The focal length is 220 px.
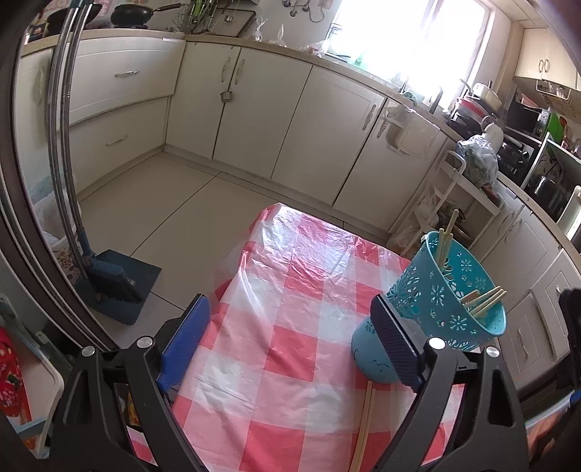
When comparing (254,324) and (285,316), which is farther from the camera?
(285,316)

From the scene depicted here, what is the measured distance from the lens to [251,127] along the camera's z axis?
1.040 meters

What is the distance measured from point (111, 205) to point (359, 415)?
3.680ft

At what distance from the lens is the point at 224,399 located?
15.7cm

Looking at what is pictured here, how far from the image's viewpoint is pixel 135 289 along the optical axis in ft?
1.417

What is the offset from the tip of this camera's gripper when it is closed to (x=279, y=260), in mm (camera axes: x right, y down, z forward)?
(-13, -1, 180)

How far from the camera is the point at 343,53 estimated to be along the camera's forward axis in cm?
112.4

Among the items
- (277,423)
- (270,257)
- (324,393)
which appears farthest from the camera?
(270,257)

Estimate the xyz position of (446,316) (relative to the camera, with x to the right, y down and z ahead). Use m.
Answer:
(0.122, 0.062, 0.133)

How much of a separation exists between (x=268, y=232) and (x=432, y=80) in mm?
1704

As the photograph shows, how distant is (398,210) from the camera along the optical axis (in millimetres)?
1121

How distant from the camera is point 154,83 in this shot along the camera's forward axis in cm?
77.0

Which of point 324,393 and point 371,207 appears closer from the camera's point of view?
point 324,393

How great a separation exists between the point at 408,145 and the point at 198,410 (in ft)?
3.433

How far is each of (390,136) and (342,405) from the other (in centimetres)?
102.2

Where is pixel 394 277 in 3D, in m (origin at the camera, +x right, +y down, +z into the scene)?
(0.193, 0.076, 0.372)

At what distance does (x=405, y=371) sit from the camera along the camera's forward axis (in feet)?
0.214

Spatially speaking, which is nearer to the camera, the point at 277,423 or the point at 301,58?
the point at 277,423

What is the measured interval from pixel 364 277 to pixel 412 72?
1615 millimetres

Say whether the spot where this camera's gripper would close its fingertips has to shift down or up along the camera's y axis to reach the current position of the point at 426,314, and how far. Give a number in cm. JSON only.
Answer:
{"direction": "down", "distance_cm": 3.0}

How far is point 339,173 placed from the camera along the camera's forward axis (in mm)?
1089

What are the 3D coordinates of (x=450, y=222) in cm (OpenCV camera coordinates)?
(17.4, -1.4, 19.4)

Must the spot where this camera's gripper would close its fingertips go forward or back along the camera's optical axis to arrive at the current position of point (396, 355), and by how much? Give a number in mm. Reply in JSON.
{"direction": "back", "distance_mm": 56}

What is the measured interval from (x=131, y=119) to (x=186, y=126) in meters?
0.352

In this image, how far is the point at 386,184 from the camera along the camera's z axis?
1.055 m

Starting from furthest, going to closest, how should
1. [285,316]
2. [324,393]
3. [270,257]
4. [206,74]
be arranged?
[206,74]
[270,257]
[285,316]
[324,393]

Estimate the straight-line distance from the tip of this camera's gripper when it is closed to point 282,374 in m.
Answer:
0.125
